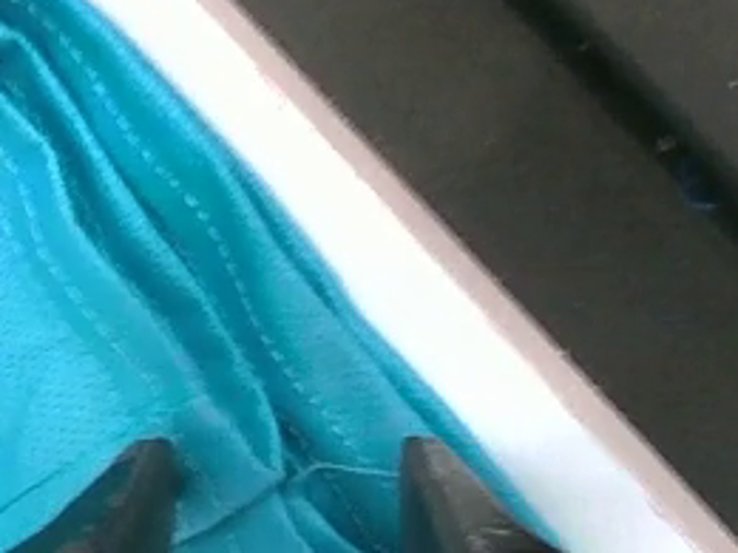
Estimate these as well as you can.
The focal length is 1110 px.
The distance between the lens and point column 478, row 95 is 150 millimeters.
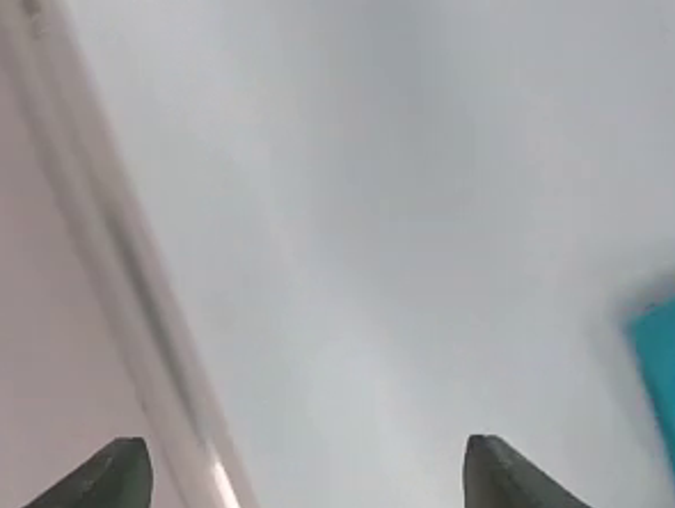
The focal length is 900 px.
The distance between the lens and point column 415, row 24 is 222 millimeters.
